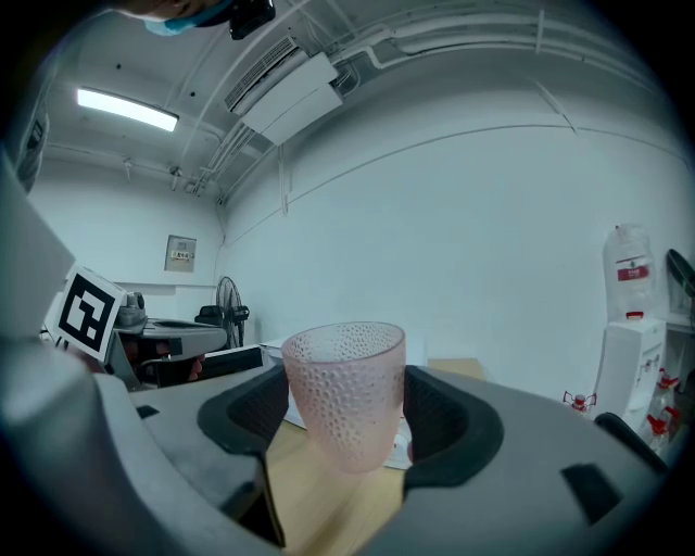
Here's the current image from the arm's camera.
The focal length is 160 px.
How far off is the point at (355, 180) from whoever took this picture (m)? Roughly is fine. Just the number. 1.13
How far off is the point at (326, 262) from whoever took this picture (m)? Roughly is fine. Just the number. 1.23
How far off is the point at (268, 163) from whoever took this picture (m)? Roughly is fine. Just the number. 1.79
How far off is the point at (379, 253) from whoever took this picture (m)? Roughly is fine. Just the number. 1.02
How far off is the point at (389, 340) from whoever took this picture (m)? Roughly is fine. Just the number. 0.11
How far off is the point at (331, 184) from whoever took this picture (m)? Roughly is fine. Just the number. 1.25
How much distance lies between the point at (379, 253) and the point at (355, 180), point to point (m)? Roughly is fine. Just the number. 0.62
Compute the depth of the point at (436, 321) in camera coordinates. Report lengths in m. Roughly is fine. Just the number. 0.83
